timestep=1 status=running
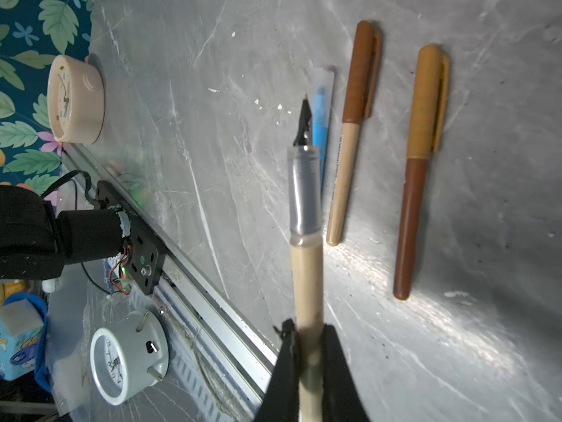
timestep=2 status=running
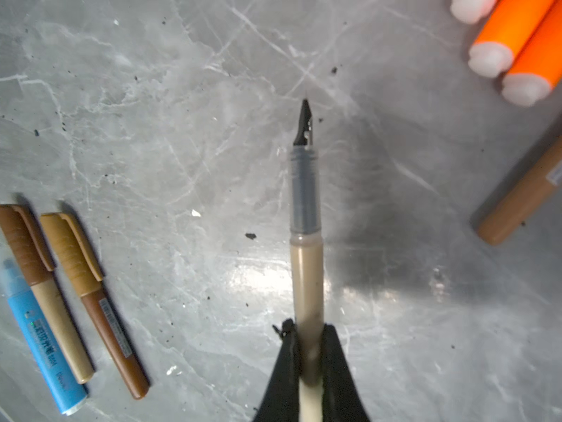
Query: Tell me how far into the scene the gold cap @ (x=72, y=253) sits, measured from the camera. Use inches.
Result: 6.8
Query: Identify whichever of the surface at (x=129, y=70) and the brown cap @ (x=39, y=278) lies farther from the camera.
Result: brown cap @ (x=39, y=278)
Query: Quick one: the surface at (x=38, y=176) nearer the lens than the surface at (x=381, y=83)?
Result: no
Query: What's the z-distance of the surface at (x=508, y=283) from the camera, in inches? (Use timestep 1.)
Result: 4.4
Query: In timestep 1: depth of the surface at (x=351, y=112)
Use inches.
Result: 5.8
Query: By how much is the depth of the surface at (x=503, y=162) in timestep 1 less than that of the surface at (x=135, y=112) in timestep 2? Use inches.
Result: 1.5
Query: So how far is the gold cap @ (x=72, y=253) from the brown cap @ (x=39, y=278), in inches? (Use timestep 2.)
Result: 1.8
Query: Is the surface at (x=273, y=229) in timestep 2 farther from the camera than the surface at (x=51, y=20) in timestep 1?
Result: no
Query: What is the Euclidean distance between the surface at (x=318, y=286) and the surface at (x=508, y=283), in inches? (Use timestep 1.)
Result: 4.5
